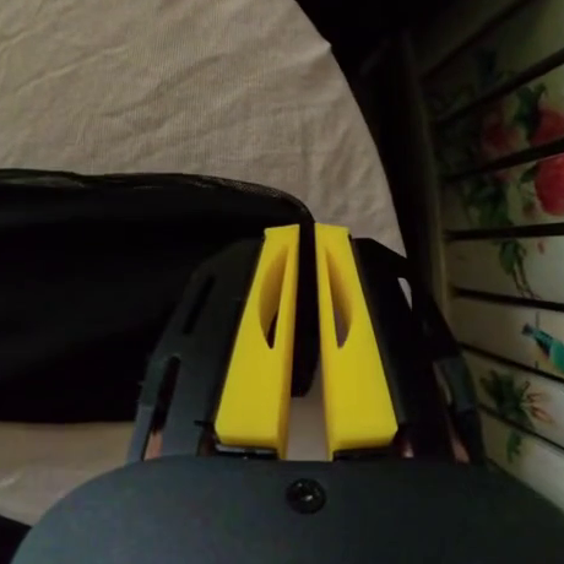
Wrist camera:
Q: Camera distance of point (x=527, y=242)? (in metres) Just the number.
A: 0.505
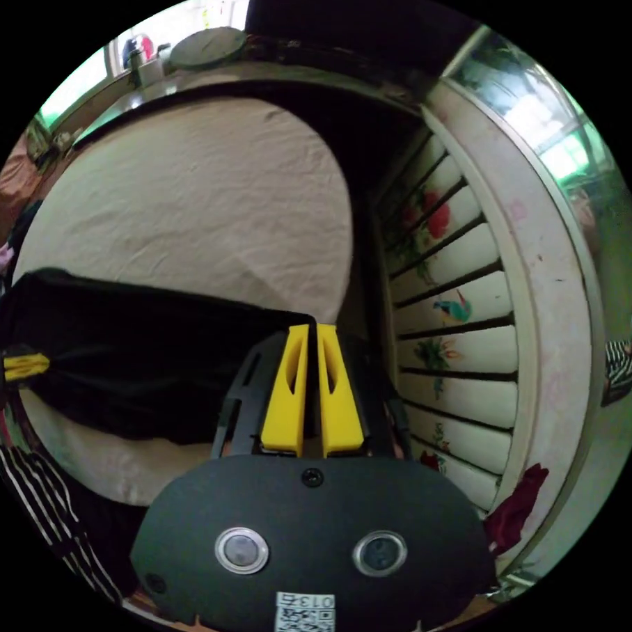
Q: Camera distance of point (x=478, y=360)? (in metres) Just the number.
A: 0.397
